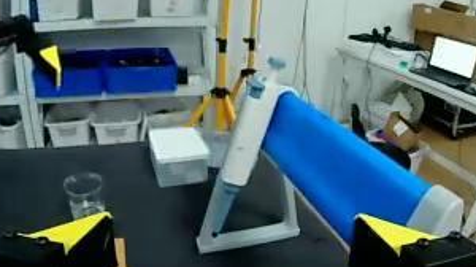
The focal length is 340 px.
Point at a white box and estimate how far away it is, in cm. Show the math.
Location: (181, 151)
Endpoints: (153, 160), (207, 151)
Size in the image = √((207 - 153)² + (160 - 151)²) = 55 px
True size ≈ 10.7 cm
Distance from the camera = focal length × true size / size in the image = 340 × 10.7 / 55 = 66.1 cm
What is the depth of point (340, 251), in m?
0.47
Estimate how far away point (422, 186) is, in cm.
17.8
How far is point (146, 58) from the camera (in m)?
2.19
